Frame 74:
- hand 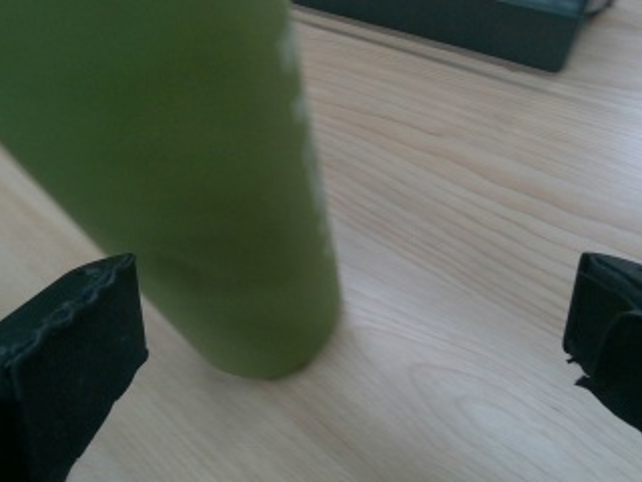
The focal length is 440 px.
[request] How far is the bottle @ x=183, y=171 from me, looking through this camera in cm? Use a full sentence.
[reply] The distance between the lens and the bottle @ x=183, y=171 is 9.8 cm.
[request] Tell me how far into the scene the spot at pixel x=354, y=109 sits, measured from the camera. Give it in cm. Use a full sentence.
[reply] From the viewpoint of this photo, the spot at pixel x=354, y=109 is 28.0 cm away.
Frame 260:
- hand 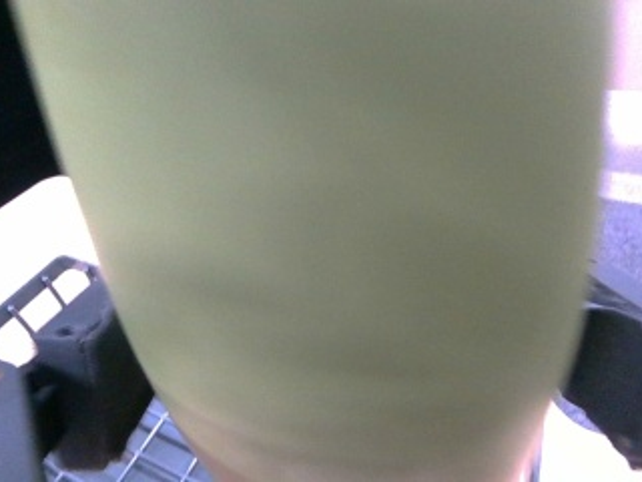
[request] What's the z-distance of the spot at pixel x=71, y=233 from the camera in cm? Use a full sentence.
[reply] The camera is separated from the spot at pixel x=71, y=233 by 42.7 cm.
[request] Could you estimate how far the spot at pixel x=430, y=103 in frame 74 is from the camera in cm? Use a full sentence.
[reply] From the look of it, the spot at pixel x=430, y=103 in frame 74 is 27.3 cm from the camera.
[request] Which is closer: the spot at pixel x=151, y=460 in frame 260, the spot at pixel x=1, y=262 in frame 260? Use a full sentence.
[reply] Of the spot at pixel x=1, y=262 in frame 260 and the spot at pixel x=151, y=460 in frame 260, the one nearer the lens is the spot at pixel x=151, y=460 in frame 260.
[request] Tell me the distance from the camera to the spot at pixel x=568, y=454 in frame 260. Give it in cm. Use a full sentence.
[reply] The z-distance from the camera to the spot at pixel x=568, y=454 in frame 260 is 22.1 cm.
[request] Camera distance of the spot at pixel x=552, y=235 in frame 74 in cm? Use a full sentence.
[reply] The distance from the camera to the spot at pixel x=552, y=235 in frame 74 is 20.7 cm.
